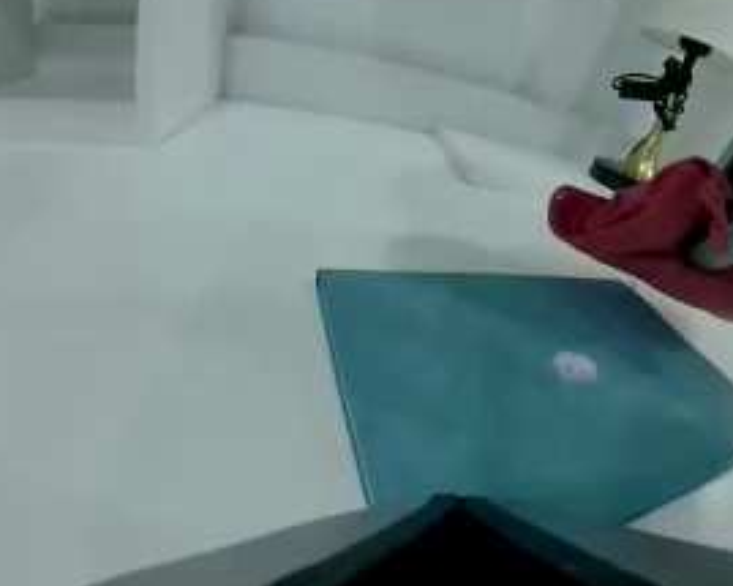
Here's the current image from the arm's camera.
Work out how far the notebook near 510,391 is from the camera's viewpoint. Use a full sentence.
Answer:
The estimated depth of the notebook near 510,391 from the camera is 5.9 inches.
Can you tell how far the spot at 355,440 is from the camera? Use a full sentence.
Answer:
Measured from the camera, the spot at 355,440 is 4.9 inches away.
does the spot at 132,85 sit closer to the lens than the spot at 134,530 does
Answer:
no
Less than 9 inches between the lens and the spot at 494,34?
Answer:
no
